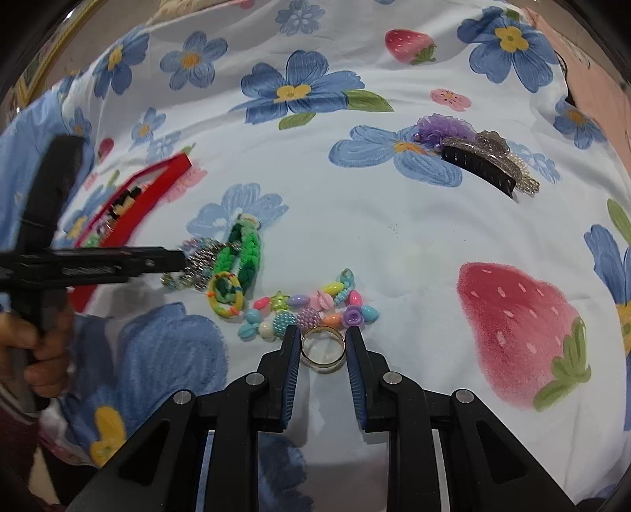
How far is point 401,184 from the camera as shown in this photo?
0.632 feet

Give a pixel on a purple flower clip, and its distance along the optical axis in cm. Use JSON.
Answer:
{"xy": [443, 126], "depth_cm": 21.8}

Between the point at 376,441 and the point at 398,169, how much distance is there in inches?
8.32

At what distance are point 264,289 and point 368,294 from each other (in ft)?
0.218

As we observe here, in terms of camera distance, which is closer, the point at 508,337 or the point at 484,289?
the point at 508,337

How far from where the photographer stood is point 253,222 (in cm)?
20.1

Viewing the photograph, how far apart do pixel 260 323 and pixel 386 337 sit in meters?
0.073

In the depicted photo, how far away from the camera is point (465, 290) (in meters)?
0.124

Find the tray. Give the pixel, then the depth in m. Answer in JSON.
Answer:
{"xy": [157, 181], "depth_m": 0.275}

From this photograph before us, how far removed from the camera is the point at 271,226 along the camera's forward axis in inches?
7.68

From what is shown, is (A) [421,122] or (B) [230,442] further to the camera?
(A) [421,122]

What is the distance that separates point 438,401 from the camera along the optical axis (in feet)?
0.215

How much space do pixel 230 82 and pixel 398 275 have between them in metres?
0.573

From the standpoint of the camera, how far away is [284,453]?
0.294ft

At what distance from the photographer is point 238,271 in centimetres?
17.2

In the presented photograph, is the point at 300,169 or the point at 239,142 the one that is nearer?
the point at 300,169

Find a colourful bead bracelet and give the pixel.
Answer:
(315, 303)

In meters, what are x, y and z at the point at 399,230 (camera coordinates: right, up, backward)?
(0.057, 0.029, -0.167)

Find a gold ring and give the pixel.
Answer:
(322, 348)

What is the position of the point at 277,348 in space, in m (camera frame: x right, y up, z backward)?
(-0.024, -0.044, -0.129)

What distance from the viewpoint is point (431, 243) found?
0.155 m
